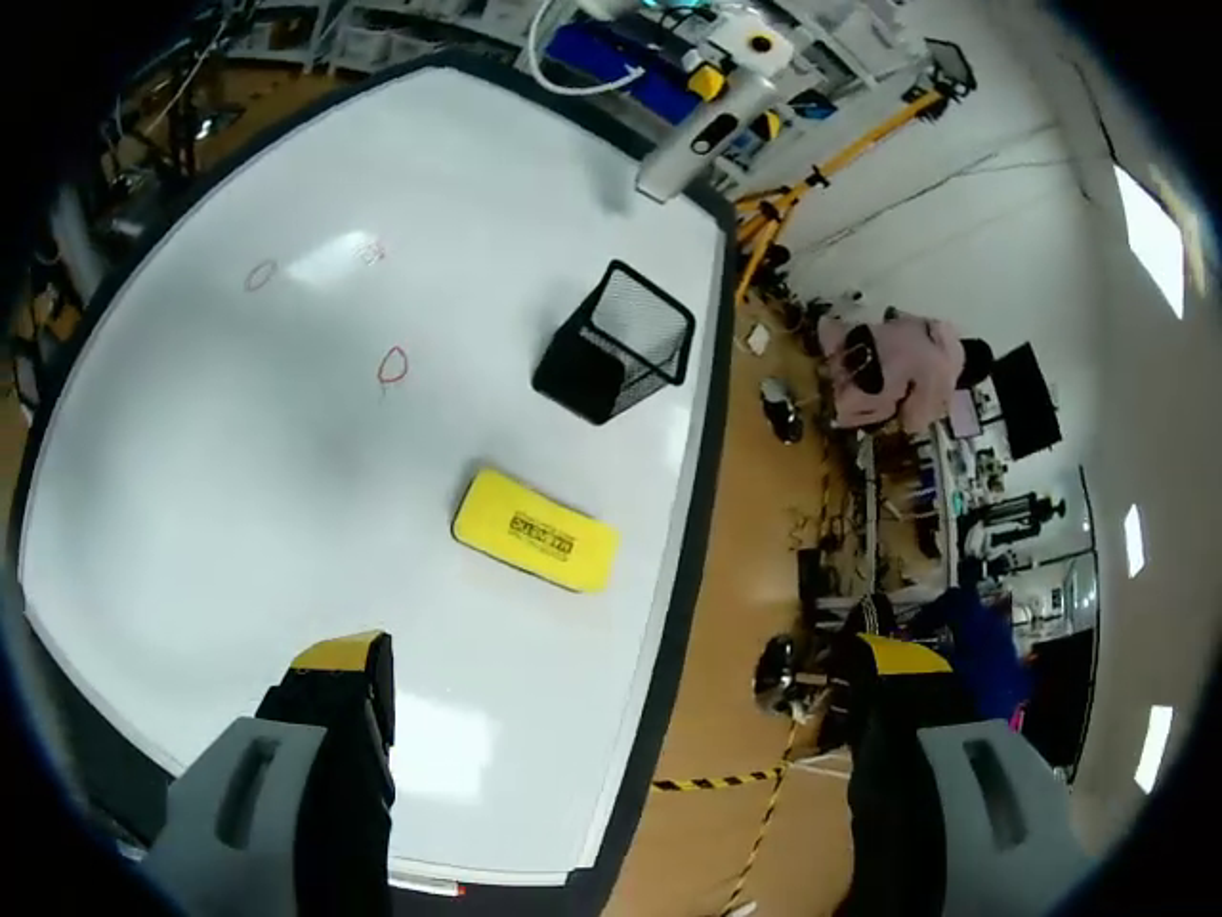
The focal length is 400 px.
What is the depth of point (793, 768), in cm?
143.5
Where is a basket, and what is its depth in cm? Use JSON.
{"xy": [621, 348], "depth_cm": 24.0}
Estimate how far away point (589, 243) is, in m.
0.39
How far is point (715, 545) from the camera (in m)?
1.48
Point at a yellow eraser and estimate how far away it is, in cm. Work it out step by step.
Location: (506, 520)
Edges: (522, 568), (553, 500)
Size in pixels = sqrt((553 - 522)^2 + (568 - 500)^2) = 75 px
True size ≈ 4.9 cm
Distance from the camera = focal length * true size / size in pixels = 400 * 4.9 / 75 = 26.1 cm
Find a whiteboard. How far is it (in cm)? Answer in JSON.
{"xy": [294, 386], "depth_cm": 20.5}
